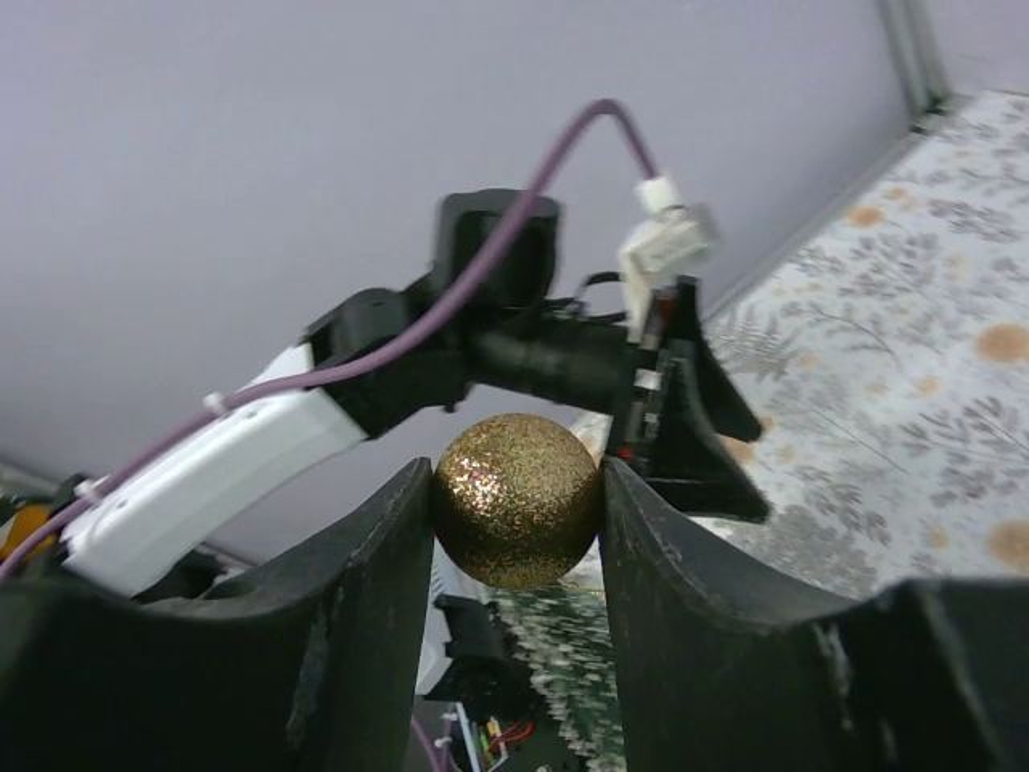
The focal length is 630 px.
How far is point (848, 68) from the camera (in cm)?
70.9
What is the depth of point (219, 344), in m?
0.661
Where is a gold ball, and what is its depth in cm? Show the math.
Location: (516, 483)
Endpoints: (517, 414), (517, 587)
Apparent size = 587 − 414 = 173 px
True size ≈ 3.6 cm
Depth = focal length × true size / apparent size = 630 × 3.6 / 173 = 13.1 cm
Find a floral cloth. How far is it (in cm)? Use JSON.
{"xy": [877, 354], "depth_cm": 59.8}
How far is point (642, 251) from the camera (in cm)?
33.1
